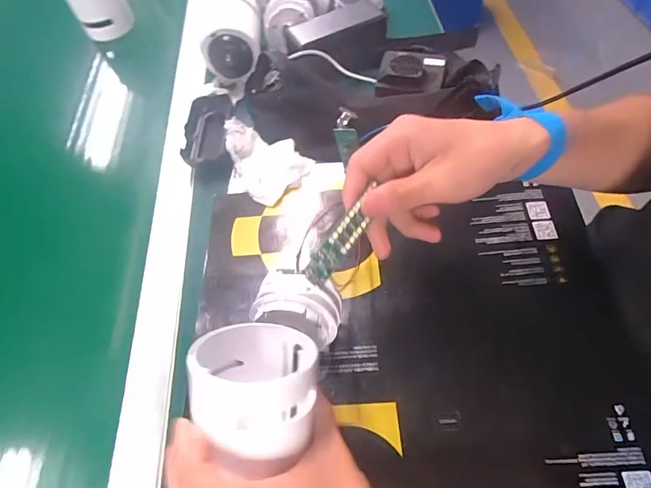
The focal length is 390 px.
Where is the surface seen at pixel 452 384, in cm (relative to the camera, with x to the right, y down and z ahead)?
(10.4, 11.4, 31.9)

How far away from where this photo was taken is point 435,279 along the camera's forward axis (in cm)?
36.5

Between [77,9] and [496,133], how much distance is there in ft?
1.97

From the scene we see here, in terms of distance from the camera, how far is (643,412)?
11.46 inches

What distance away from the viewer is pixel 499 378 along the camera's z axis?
1.044ft

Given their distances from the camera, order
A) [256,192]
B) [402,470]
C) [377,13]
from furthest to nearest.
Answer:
[377,13], [256,192], [402,470]

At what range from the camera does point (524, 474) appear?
281 mm

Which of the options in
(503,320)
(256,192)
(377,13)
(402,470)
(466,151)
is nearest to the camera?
(466,151)

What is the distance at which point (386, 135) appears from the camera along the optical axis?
0.841 ft

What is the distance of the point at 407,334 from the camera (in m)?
0.34

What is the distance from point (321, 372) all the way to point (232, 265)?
0.450ft

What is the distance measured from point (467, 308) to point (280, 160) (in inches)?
9.69

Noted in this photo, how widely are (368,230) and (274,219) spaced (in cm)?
16.9

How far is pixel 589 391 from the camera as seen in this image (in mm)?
306

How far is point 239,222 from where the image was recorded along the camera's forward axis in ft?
1.34

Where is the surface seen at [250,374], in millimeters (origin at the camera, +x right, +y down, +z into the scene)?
(-55, 96, 288)

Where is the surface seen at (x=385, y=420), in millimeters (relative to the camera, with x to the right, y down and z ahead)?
(47, 139, 307)

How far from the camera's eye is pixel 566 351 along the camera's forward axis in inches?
12.61

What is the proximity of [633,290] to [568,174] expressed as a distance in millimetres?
103

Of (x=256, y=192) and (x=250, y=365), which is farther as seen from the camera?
(x=256, y=192)

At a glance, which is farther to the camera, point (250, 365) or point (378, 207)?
point (250, 365)

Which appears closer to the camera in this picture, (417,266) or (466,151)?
(466,151)

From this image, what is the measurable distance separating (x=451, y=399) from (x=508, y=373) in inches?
2.06
